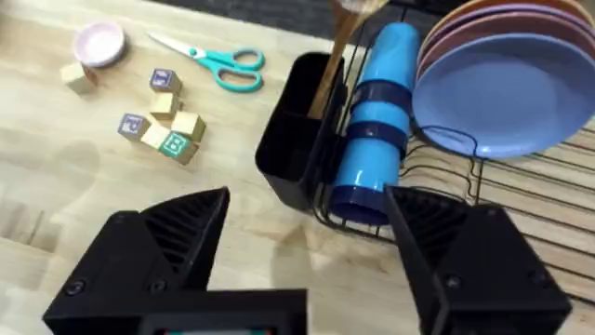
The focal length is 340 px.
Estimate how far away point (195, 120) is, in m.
0.455
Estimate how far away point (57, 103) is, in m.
0.505
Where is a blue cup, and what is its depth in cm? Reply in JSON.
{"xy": [378, 122], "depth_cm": 37.7}
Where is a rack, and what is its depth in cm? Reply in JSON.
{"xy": [540, 185], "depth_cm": 43.9}
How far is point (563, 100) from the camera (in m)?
0.358
